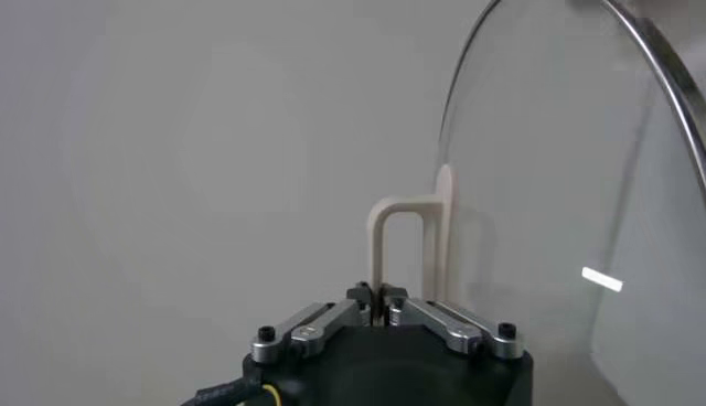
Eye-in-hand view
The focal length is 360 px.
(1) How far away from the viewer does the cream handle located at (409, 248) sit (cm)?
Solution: 56.4 centimeters.
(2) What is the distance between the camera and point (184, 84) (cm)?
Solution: Somewhere near 57.4 centimeters.
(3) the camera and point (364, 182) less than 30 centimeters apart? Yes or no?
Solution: No.
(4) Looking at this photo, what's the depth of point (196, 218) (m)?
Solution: 0.594 meters.
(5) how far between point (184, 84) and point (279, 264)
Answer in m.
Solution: Approximately 0.325 meters.
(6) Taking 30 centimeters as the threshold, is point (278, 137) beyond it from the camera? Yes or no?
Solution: Yes.
